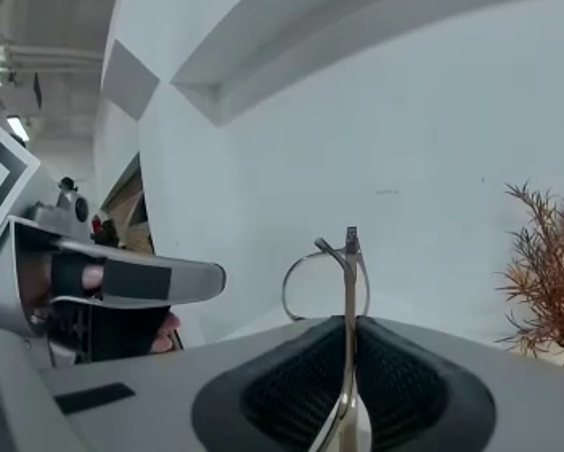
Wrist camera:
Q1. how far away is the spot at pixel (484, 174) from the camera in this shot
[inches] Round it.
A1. 11 inches

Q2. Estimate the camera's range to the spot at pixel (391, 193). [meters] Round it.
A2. 0.41 meters

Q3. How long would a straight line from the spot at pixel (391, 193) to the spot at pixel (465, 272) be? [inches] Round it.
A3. 8 inches

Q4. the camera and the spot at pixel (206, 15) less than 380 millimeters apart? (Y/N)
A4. N

